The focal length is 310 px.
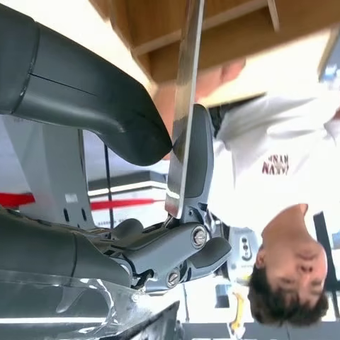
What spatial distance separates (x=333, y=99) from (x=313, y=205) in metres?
0.32

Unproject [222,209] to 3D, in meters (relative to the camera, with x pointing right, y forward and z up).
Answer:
(0.158, 0.929, -0.122)

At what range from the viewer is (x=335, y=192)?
0.93m

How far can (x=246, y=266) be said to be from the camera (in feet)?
6.09

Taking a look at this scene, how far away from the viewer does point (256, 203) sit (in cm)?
90.8

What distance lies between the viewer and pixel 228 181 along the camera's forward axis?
89.3cm

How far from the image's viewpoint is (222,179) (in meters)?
0.89

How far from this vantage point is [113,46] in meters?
0.42

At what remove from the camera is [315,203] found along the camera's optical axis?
3.047 ft

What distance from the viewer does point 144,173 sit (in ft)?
17.70

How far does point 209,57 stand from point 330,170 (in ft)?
2.62

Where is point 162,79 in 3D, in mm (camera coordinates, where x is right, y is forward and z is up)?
(-6, 248, 74)
